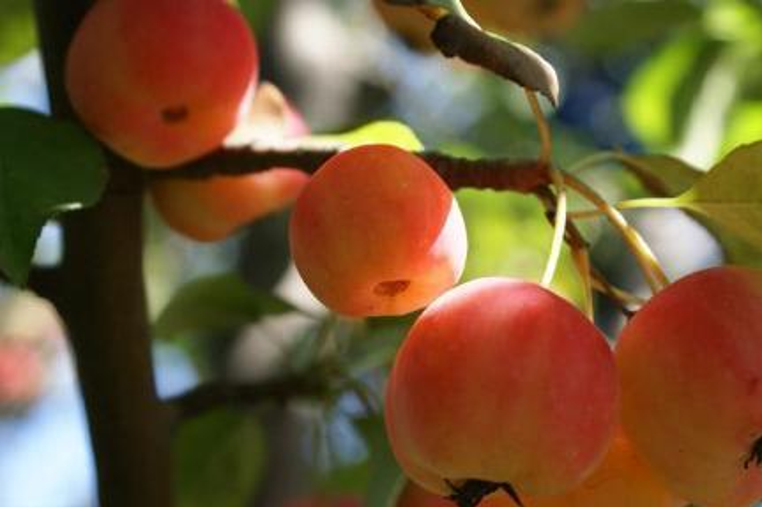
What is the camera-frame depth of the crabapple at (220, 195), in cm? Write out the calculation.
Edge pixels: (172, 229), (299, 112)
Real size across the line of sight ≈ 2.8 cm
Apparent size = sqrt((299 - 172)^2 + (229 - 112)^2) = 173 px
Focal length ≈ 4430 px
Distance from the camera = focal length * real size / apparent size = 4430 * 2.8 / 173 = 71.7 cm
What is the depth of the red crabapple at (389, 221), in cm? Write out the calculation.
Edge pixels: (289, 231), (466, 231)
Real size across the line of sight ≈ 2.6 cm
Apparent size = 466 - 289 = 177 px
Distance from the camera = focal length * real size / apparent size = 4430 * 2.6 / 177 = 65.1 cm
